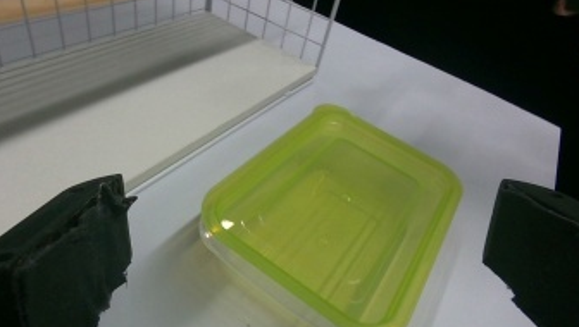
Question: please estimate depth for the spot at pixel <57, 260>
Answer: approximately 6.1 cm

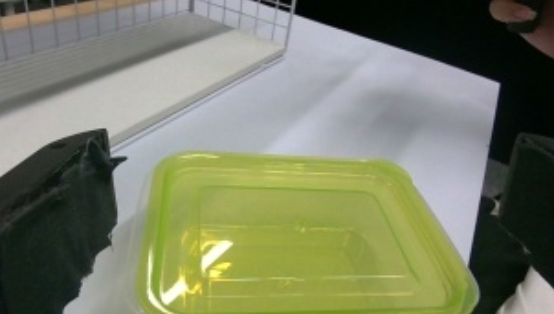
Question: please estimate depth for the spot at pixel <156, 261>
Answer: approximately 17.7 cm

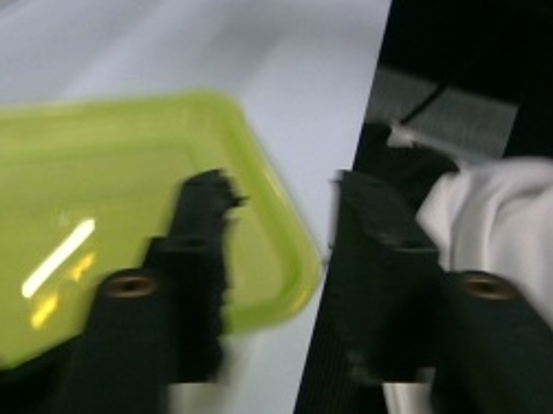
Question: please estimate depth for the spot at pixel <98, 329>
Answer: approximately 5.9 cm

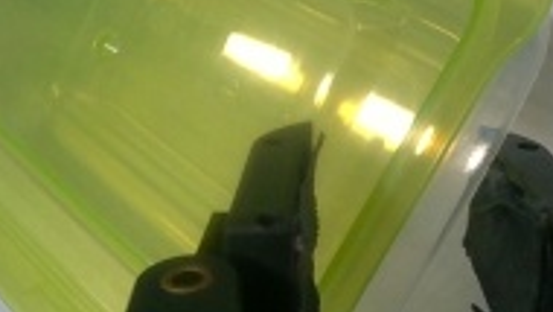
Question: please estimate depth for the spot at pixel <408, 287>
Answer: approximately 14.6 cm

